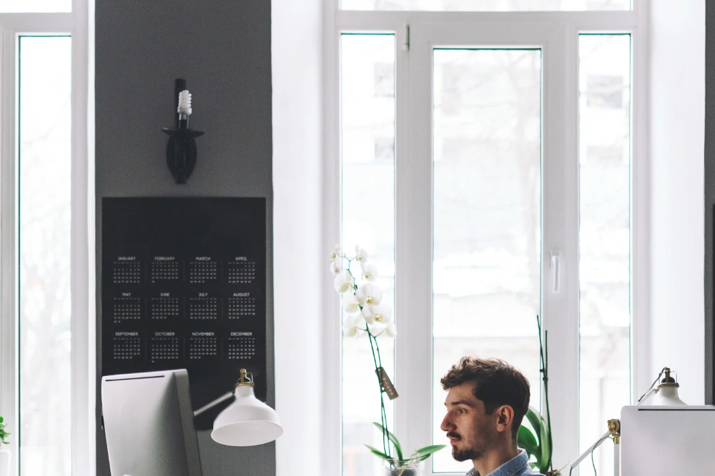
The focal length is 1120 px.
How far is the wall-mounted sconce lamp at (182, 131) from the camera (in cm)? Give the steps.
Edges: (177, 78), (183, 183)
True size ≈ 29.6 cm
Apparent size = √((183 - 177)² + (183 - 78)²) = 105 px
Depth = focal length · true size / apparent size = 1120 · 29.6 / 105 = 315.7 cm
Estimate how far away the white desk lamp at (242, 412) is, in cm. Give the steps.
Edges: (244, 369), (244, 446)
True size ≈ 19.1 cm
Apparent size = 446 - 369 = 77 px
Depth = focal length · true size / apparent size = 1120 · 19.1 / 77 = 277.8 cm
